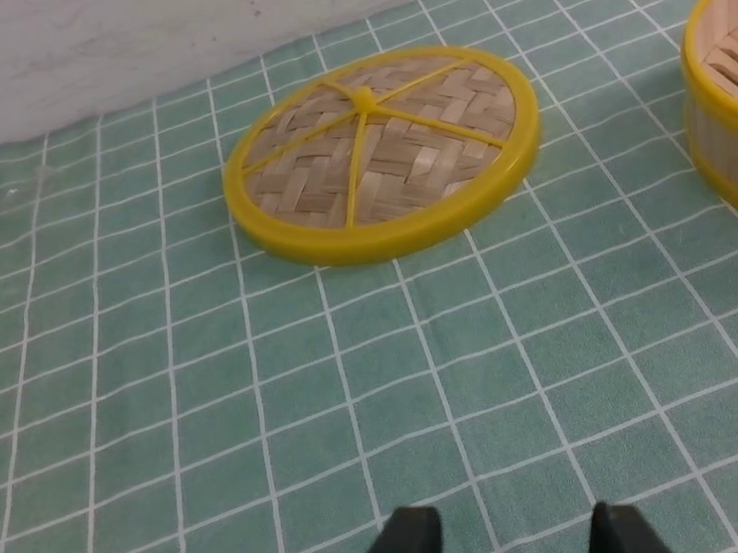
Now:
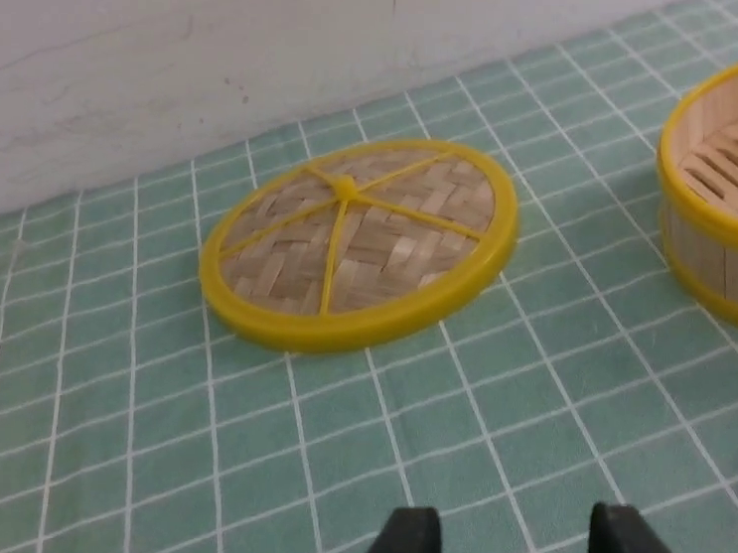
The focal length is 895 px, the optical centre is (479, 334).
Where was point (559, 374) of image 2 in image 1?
[586, 277]
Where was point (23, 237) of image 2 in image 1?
[47, 163]
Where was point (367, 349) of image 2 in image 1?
[394, 260]
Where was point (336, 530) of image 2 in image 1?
[375, 432]
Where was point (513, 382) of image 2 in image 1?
[541, 286]
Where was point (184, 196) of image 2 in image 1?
[203, 115]
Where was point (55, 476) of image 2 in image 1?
[100, 391]
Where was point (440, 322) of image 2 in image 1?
[465, 230]
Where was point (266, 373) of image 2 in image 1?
[297, 287]
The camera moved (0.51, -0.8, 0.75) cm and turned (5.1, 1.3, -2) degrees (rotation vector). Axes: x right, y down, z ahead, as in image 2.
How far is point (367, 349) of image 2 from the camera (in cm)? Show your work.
In image 1: (394, 260)
Lens distortion: small
With the camera's turn undone = (394, 260) rotated by (-5.1, -1.3, 2) degrees = (375, 336)
Disparity in y = 336 - 349 = -13 px
Pixels from centre = 336 - 334 = 2 px
Depth = (focal length * move down - pixels from centre * move ahead) / disparity = (895 * (-0.8) - 2 * 0.75) / (-13) = (-716 - 1.5) / (-13) = -717.5 / (-13) = 55.2 cm
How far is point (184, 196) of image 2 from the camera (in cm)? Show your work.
In image 1: (203, 115)
Lens distortion: small
With the camera's turn undone = (203, 115) rotated by (-5.1, -1.3, 2) degrees = (192, 187)
Disparity in y = 187 - 196 = -9 px, too small to triangulate
Estimated depth ≈ 75.2 cm
